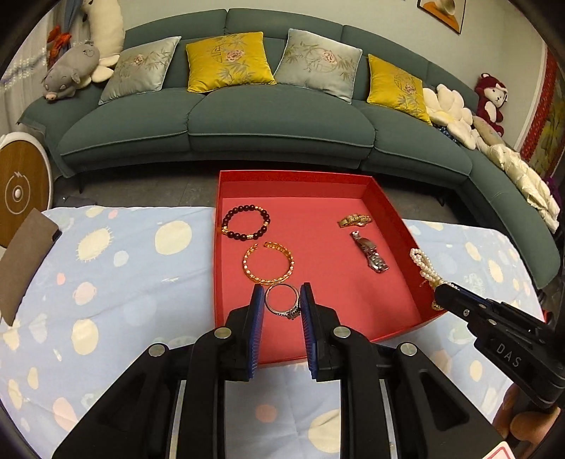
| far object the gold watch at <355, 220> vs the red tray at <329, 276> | gold watch |
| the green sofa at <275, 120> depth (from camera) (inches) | 26 |
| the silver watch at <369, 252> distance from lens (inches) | 11 |
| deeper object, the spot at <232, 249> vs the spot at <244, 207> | spot at <244, 207> |
